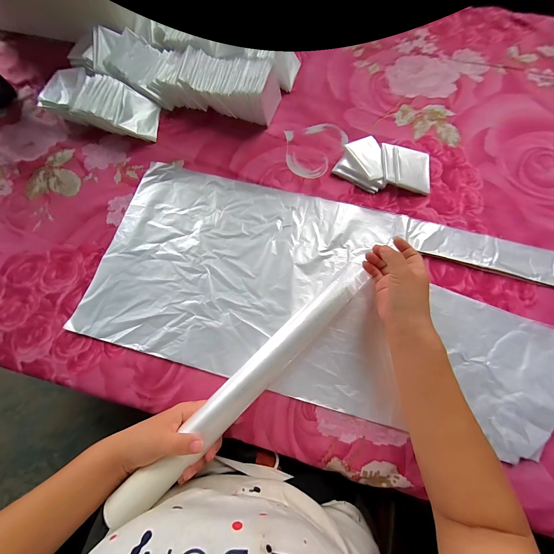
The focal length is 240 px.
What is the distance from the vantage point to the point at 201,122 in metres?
0.461

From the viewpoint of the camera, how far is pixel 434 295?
0.350 meters

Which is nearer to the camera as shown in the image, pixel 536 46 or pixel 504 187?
pixel 504 187

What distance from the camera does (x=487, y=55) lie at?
478 millimetres

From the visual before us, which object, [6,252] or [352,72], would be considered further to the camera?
[352,72]

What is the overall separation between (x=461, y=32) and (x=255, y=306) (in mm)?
710

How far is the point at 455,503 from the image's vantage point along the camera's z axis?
9.00 inches

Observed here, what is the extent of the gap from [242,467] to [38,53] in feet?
2.923

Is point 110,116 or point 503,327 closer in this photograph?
point 503,327

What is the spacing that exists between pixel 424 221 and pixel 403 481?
364mm

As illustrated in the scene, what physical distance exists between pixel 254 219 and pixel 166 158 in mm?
209

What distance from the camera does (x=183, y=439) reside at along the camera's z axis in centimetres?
24.8

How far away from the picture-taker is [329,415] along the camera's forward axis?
31.3 cm

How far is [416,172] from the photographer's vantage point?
39.7 centimetres

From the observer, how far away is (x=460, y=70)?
18.43 inches

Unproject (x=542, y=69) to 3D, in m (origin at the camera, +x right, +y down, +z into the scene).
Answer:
(0.514, -0.403, 0.460)

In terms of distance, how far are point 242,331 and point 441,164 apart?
44.1 cm

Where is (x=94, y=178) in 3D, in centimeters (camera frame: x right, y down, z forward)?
(-32.4, -17.5, 42.3)

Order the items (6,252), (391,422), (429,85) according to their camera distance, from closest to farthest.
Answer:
(391,422) < (6,252) < (429,85)

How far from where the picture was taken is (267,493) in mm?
267

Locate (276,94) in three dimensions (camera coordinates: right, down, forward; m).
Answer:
(-0.001, -0.346, 0.449)

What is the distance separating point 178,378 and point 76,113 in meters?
0.492

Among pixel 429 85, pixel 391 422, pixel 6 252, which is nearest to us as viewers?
pixel 391 422
